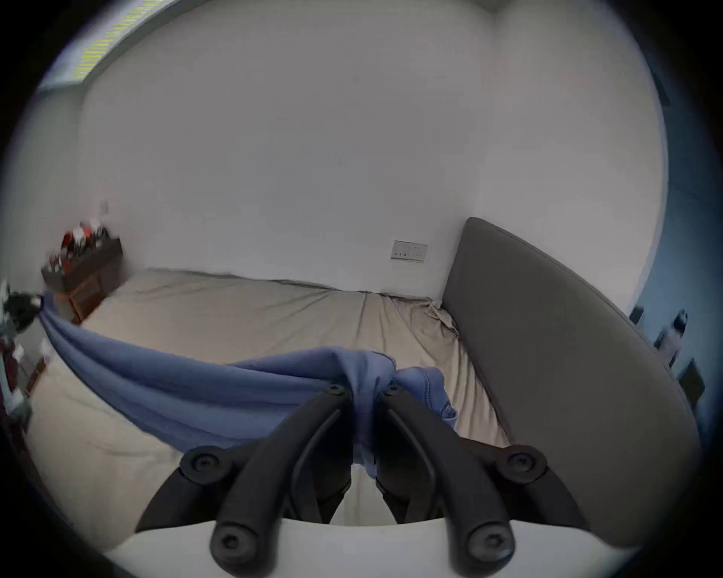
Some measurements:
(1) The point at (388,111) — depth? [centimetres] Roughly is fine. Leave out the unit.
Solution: 70
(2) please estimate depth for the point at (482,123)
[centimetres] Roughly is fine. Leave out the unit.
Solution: 70
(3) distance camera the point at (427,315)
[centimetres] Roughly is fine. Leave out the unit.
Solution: 102
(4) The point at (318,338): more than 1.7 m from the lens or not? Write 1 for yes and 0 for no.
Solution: 0
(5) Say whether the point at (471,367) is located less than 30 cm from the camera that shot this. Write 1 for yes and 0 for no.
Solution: 0
